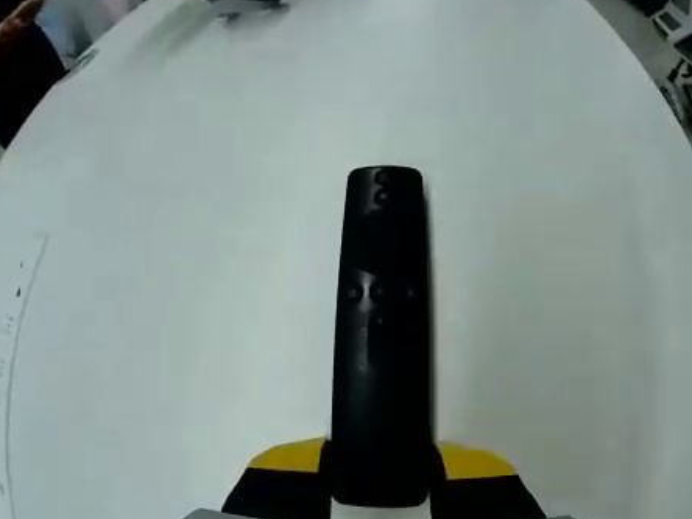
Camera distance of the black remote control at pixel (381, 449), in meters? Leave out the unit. 0.106
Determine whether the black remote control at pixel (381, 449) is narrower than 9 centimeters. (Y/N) Y
